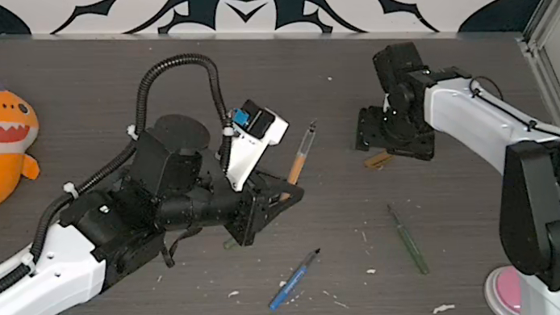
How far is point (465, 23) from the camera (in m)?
1.28
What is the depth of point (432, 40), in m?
1.29
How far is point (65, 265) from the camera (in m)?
0.52
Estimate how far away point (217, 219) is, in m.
0.66
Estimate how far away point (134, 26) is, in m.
1.28
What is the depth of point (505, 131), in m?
0.62
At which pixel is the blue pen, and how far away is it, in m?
(294, 279), 0.911 m
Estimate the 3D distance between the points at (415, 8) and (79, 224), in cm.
92.0
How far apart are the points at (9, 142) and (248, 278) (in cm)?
44.1
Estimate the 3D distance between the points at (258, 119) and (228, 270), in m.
0.37
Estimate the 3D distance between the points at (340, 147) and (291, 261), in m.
0.24
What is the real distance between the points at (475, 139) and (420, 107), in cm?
10.5
